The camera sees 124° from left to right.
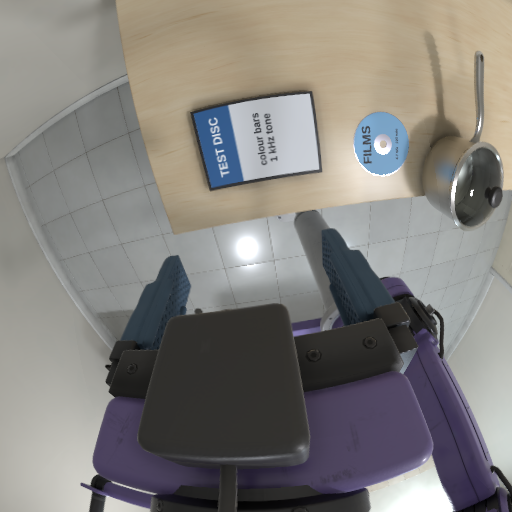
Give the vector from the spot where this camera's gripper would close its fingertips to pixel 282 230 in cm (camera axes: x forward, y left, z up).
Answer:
(128.0, -16.5, 15.8)

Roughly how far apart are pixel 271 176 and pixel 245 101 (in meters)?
0.13

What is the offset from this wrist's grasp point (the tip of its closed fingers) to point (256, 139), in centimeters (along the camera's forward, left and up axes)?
(17.8, -0.4, 18.2)

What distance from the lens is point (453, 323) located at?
2146 millimetres

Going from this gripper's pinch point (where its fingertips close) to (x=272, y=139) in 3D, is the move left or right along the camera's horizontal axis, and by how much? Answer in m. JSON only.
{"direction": "right", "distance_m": 0.028}

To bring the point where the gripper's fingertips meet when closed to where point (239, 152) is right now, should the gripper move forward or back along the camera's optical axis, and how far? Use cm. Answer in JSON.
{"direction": "forward", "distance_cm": 18.8}

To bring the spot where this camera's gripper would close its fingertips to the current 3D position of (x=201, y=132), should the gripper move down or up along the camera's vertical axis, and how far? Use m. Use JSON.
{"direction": "up", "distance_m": 0.193}

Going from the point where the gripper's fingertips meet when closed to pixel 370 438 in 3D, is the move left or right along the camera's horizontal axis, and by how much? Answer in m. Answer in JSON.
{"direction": "right", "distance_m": 0.029}

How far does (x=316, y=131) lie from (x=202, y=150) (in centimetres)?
18.2

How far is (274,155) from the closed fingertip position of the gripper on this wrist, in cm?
25.3

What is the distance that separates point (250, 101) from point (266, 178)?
0.13 metres

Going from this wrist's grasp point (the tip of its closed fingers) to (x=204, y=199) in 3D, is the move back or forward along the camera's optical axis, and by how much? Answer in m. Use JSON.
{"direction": "forward", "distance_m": 0.242}

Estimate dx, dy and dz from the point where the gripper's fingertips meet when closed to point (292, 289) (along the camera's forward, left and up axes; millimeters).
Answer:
(1535, -267, -240)

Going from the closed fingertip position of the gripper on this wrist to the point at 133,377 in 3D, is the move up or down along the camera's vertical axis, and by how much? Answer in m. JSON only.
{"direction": "down", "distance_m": 0.038}

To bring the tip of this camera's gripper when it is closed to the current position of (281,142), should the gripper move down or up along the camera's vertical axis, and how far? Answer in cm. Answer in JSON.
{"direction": "up", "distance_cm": 17.9}

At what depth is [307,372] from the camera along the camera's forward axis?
6.0cm

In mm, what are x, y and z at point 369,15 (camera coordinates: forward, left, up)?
(217, -191, 406)

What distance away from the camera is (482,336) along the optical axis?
1.81 meters

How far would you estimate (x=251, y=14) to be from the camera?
23.0 cm

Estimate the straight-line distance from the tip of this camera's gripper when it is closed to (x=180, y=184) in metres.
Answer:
0.29
